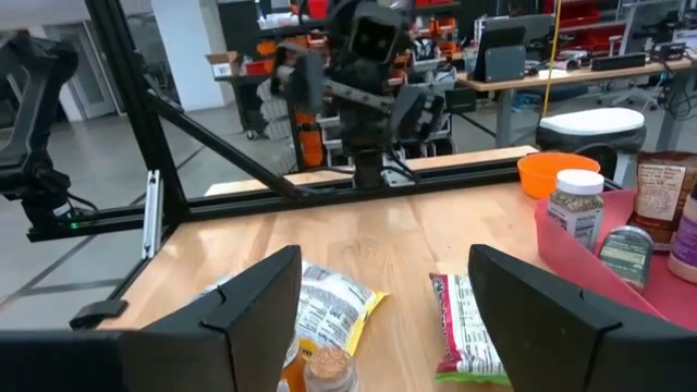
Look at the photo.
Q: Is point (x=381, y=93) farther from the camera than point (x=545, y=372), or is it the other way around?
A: point (x=381, y=93)
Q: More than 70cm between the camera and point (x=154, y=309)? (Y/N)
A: N
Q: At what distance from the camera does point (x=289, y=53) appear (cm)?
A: about 36.8cm
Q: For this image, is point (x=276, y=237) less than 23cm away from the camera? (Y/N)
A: N
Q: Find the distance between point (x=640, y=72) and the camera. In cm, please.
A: about 201.3cm
